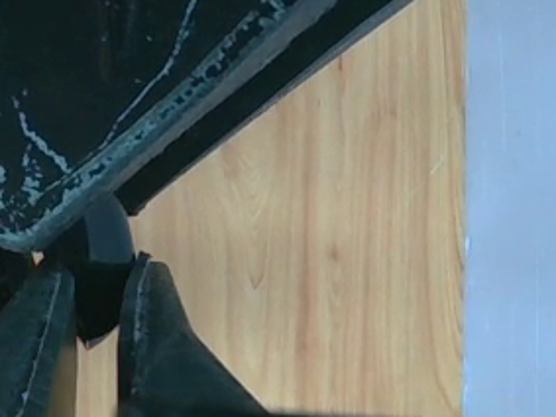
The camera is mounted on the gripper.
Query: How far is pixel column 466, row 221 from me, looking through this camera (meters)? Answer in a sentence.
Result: Measured from the camera, pixel column 466, row 221 is 0.535 m away.
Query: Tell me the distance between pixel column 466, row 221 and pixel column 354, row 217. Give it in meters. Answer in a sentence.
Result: The vector from pixel column 466, row 221 to pixel column 354, row 217 has a length of 0.085 m.
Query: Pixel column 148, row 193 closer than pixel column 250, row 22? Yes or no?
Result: no
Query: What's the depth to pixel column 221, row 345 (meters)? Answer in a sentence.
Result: Looking through the camera, pixel column 221, row 345 is about 0.437 m away.
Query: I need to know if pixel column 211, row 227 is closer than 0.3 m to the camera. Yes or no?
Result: no
